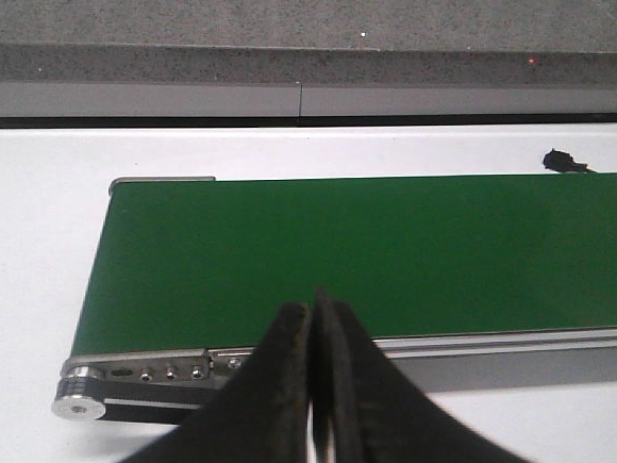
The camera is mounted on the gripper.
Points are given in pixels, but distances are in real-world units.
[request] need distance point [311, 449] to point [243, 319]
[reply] 11.2 centimetres
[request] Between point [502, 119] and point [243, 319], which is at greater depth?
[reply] Point [502, 119]
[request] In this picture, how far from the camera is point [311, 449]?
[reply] 23.0 centimetres
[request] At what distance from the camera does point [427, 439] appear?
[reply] 6.3 centimetres
